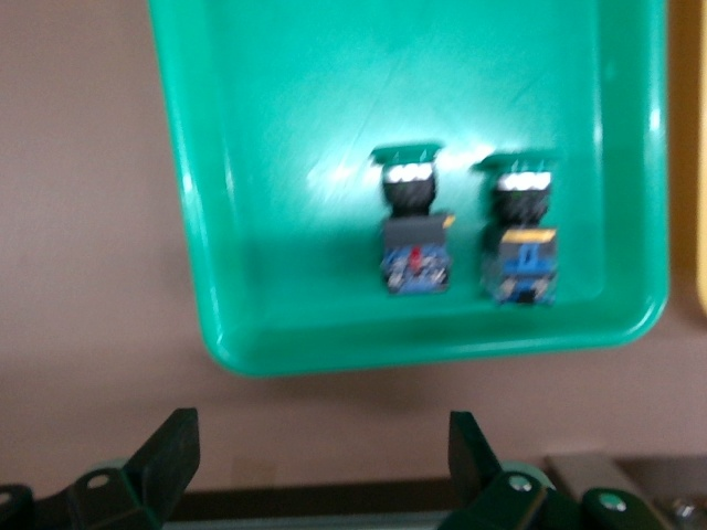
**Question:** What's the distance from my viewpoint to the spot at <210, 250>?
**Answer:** 24.0 cm

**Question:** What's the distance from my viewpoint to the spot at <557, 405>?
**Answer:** 25.8 cm

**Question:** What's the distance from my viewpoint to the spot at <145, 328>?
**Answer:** 26.9 cm

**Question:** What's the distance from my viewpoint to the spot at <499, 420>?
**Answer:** 26.1 cm

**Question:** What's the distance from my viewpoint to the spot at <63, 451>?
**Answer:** 28.6 cm

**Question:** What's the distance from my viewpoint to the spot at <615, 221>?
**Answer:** 23.4 cm

